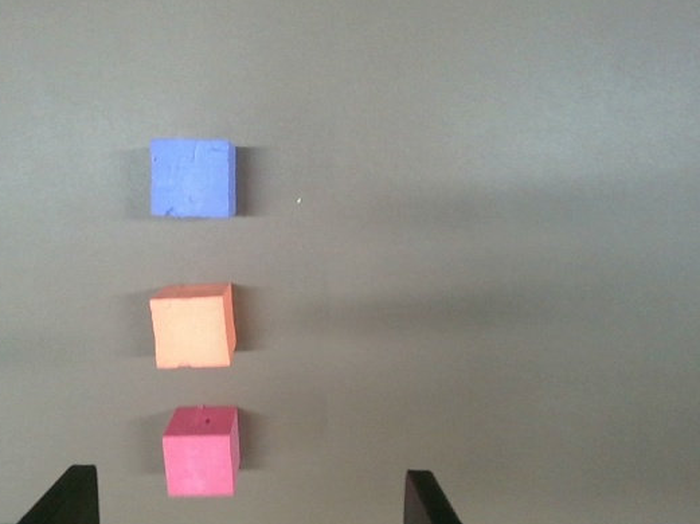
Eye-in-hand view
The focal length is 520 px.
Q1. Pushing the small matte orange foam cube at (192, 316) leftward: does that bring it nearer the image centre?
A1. no

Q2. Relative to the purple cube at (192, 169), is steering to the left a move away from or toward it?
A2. toward

